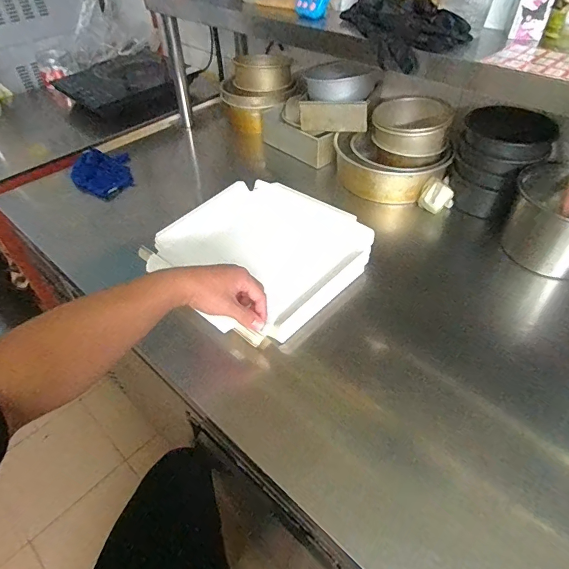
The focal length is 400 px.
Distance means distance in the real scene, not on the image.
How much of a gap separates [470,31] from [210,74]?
888mm

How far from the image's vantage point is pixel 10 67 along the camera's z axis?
1.214 m

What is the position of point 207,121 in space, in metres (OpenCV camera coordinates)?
(-0.241, -0.517, 1.277)

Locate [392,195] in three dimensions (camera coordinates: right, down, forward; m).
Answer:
(0.227, -0.187, 0.844)

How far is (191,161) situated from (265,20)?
55.4 centimetres

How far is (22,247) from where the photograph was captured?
1057 mm

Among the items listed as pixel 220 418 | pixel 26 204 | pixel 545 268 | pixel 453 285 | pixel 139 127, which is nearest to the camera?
pixel 220 418

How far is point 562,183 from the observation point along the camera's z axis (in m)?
0.740

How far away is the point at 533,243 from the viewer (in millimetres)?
718

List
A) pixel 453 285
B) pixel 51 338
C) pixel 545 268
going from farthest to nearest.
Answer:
pixel 453 285, pixel 545 268, pixel 51 338

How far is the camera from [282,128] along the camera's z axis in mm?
1006

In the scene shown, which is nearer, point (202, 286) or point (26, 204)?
point (202, 286)

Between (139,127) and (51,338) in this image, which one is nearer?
(51,338)

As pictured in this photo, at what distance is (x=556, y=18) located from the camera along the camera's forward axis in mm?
592

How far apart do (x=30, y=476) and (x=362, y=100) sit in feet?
4.548

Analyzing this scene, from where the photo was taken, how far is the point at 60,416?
1.307m

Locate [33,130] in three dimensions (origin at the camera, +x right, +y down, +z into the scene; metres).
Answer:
(-0.786, -0.486, 1.269)

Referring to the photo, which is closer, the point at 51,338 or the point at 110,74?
the point at 51,338

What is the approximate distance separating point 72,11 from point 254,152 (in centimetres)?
79.1

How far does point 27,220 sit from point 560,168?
3.908 feet

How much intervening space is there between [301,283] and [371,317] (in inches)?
12.98

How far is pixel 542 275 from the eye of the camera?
73.1cm

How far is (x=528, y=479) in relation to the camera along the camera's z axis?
1.541 ft
